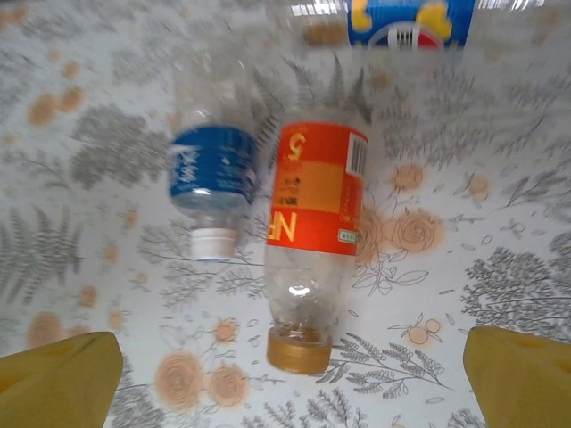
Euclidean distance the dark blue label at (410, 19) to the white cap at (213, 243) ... 19.3 cm
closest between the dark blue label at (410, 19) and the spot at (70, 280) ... the dark blue label at (410, 19)
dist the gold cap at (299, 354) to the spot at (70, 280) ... 23.8 cm
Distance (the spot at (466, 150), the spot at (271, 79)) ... 16.5 cm
